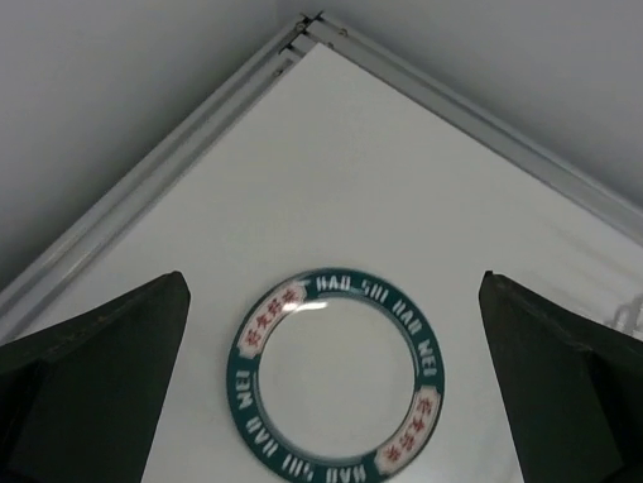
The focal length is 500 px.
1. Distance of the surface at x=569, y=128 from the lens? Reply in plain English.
The surface at x=569, y=128 appears at a camera distance of 52.3 cm.
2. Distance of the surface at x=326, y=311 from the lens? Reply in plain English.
The surface at x=326, y=311 appears at a camera distance of 44.5 cm.
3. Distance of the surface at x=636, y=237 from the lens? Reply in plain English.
The surface at x=636, y=237 appears at a camera distance of 50.5 cm.
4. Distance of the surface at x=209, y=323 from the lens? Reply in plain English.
The surface at x=209, y=323 appears at a camera distance of 43.5 cm.
